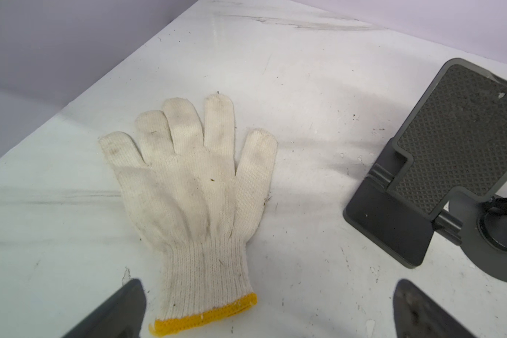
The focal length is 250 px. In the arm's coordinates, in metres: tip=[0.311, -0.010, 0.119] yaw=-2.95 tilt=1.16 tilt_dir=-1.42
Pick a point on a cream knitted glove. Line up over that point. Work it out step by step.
Cream knitted glove: at (193, 203)
Going straight down, the gripper lands at: (260, 328)
Offset right in the picture ~ -0.060 m
Offset up in the picture ~ 0.081 m
Picture right, in the arm's axes = (cos(yaw), sin(yaw)) = (cos(-2.95), sin(-2.95)) = (-0.982, -0.190)
Picture up, in the arm's axes = (-sin(yaw), cos(yaw)) = (0.190, -0.982)
Move = offset right * picture right + offset up * picture up = -0.060 * (-0.982, -0.190) + 0.081 * (0.190, -0.982) = (0.074, -0.068) m
Goal = tip + move = (0.311, -0.010) + (0.074, -0.068) = (0.385, -0.078) m
Length of the move = sqrt(0.074**2 + (-0.068)**2) = 0.100 m
Lined up to begin with (within 0.02 m)? 0.100 >= 0.02, so no
